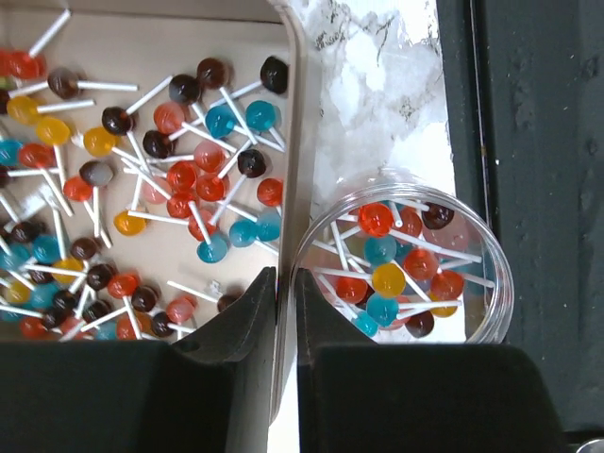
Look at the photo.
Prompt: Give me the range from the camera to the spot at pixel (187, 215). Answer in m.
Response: 0.204 metres.

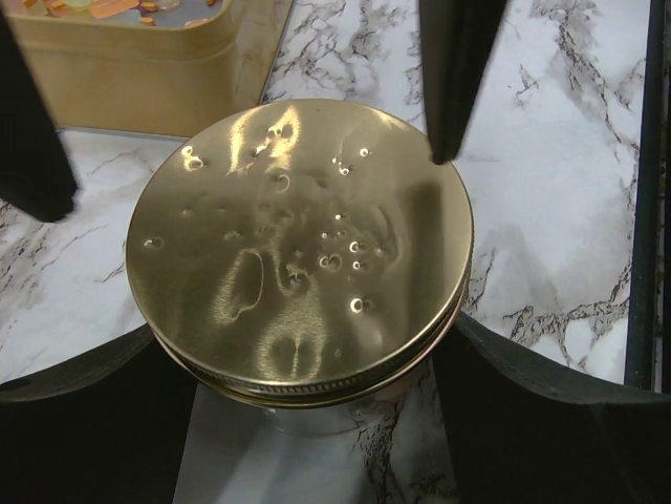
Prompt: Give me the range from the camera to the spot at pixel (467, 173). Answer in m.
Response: 0.192 metres.

